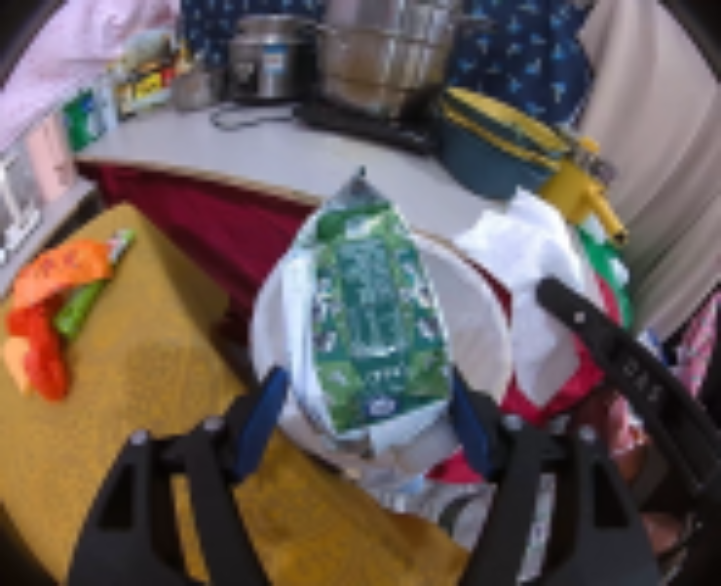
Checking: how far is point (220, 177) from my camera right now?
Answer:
13.6 inches.
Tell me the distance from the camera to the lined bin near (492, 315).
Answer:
11.0 inches.
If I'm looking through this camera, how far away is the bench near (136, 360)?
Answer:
7.7 inches.
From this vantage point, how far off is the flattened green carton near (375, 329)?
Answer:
4.9 inches.
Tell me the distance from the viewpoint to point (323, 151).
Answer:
16.2 inches.
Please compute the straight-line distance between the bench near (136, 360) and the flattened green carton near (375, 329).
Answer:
9.4 inches.
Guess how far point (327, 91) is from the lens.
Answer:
16.9 inches.
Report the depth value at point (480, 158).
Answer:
13.9 inches.
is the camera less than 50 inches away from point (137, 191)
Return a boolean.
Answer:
True
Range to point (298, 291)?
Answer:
5.3 inches.
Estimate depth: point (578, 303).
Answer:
4.3 inches.
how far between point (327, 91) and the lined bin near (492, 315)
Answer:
19.2 inches.
